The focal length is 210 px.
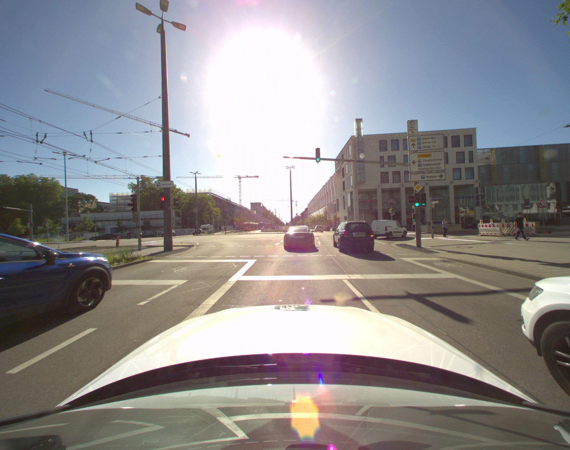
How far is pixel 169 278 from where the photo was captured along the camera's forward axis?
6.27 metres

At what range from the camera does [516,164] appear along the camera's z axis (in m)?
48.0

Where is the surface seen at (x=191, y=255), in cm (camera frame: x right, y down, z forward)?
(-518, 164, 1129)

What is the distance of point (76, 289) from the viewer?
12.4ft

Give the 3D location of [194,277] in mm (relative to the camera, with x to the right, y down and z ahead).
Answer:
(-2848, 1598, 6395)

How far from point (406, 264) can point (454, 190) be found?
4965cm

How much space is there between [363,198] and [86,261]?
169 ft

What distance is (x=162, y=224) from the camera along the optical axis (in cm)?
7052

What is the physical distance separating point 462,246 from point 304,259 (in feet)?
31.0

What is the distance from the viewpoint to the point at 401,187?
46.6m

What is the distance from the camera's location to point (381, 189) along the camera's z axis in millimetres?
48940

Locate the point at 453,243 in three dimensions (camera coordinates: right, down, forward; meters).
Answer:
(10.29, 1.24, 13.36)

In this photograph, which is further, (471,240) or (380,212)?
(380,212)

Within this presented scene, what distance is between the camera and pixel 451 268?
7.17 m

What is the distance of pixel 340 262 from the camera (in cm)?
848

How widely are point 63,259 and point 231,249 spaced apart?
32.6ft

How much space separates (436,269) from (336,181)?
5894 centimetres

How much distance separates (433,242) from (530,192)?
5573 cm

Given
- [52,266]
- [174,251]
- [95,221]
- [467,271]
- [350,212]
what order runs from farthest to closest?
[95,221] → [350,212] → [174,251] → [467,271] → [52,266]

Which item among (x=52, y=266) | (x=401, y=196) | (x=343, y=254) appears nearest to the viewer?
(x=52, y=266)

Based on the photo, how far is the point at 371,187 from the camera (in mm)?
46533

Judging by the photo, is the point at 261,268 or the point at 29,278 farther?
the point at 261,268

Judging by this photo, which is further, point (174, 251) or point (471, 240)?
point (471, 240)
